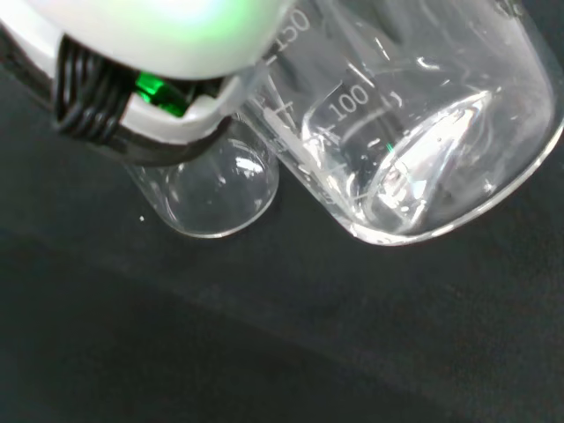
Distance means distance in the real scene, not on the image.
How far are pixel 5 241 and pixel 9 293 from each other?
0.101ft

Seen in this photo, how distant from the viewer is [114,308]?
0.785 ft

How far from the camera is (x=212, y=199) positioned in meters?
0.26

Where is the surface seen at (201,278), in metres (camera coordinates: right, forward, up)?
(-0.037, 0.241, -0.030)

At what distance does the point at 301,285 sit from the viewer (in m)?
0.23

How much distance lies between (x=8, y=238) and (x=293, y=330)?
0.15m

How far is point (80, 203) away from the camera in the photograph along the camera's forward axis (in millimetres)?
274

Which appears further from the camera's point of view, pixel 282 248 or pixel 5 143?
pixel 5 143

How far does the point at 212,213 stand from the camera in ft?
0.85

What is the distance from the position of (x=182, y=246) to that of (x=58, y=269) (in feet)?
0.20

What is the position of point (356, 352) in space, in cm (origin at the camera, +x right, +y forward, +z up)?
(2.8, 21.4, -5.6)

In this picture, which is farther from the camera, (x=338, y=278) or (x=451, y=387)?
(x=338, y=278)

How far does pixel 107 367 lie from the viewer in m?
0.23

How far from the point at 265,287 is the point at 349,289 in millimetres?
36

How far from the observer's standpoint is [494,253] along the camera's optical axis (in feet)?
0.75

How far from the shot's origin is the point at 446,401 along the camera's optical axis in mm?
200

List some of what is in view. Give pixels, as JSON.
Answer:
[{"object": "standing beaker", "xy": [212, 189]}, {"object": "held beaker", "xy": [414, 132]}]

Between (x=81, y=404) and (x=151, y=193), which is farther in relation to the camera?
(x=151, y=193)
